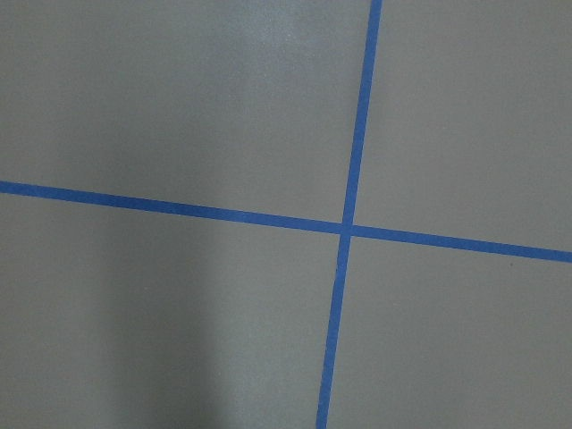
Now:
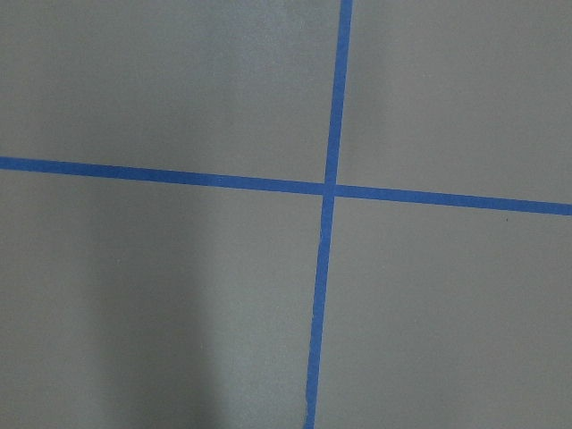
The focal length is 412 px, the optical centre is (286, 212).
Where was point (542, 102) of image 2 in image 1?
[548, 155]
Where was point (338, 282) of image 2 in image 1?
[350, 317]
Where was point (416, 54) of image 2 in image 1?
[432, 106]
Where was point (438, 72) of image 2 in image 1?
[451, 124]
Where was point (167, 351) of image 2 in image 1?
[185, 377]
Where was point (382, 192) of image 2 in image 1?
[395, 234]
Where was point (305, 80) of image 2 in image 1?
[328, 127]
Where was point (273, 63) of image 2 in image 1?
[299, 110]
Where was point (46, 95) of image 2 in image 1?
[86, 130]
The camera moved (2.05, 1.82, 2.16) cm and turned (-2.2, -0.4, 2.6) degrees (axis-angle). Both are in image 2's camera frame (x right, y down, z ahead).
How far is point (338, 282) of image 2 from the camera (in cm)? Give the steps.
In image 1: (350, 317)
Lens distortion: small
Corrected for the turn = (350, 317) rotated by (2.2, 0.4, -2.6) degrees = (357, 297)
Shift in x = 357 - 338 = 19 px
Pixels from centre = 357 - 286 = 71 px
Depth = (focal length * move right - pixels from centre * move ahead) / shift = (412 * 2.05 - 71 * 2.16) / 19 = (844.6 - 153.36) / 19 = 691.24 / 19 = 36.4 cm
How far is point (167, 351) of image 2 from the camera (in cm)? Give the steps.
In image 1: (185, 377)
Lens distortion: small
Corrected for the turn = (185, 377) rotated by (2.2, 0.4, -2.6) degrees = (197, 363)
Shift in x = 197 - 167 = 30 px
Pixels from centre = 197 - 286 = -89 px
Depth = (focal length * move right - pixels from centre * move ahead) / shift = (412 * 2.05 - (-89) * 2.16) / 30 = (844.6 - (-192.24)) / 30 = 1036.84 / 30 = 34.6 cm
